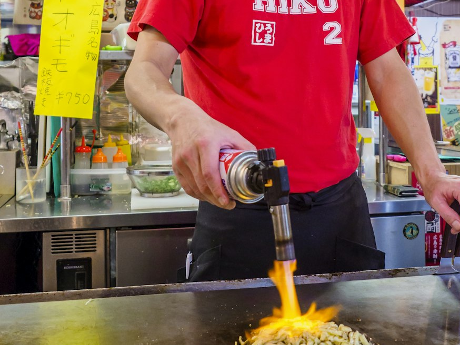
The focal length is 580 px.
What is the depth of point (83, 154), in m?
3.16
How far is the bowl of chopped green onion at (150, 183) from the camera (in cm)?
276.8
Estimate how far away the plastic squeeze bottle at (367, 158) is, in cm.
341.8
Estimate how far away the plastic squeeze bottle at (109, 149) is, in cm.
322.9
